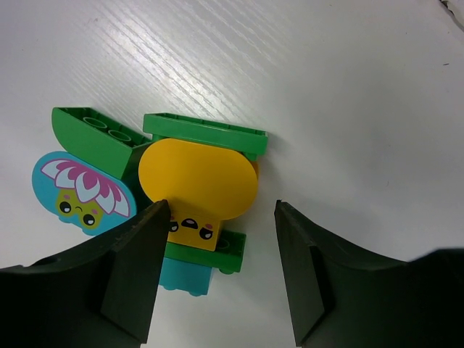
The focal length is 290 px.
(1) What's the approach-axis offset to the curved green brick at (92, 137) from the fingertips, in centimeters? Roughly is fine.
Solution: Still 3 cm.
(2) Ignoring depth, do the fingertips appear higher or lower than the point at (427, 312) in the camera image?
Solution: In the camera image, the fingertips appear higher than the point at (427, 312).
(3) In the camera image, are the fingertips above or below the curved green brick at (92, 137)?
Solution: In the camera image, the fingertips are below the curved green brick at (92, 137).
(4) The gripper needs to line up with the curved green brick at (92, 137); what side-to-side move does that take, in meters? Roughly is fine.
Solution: Should be 0.07 m to the left.
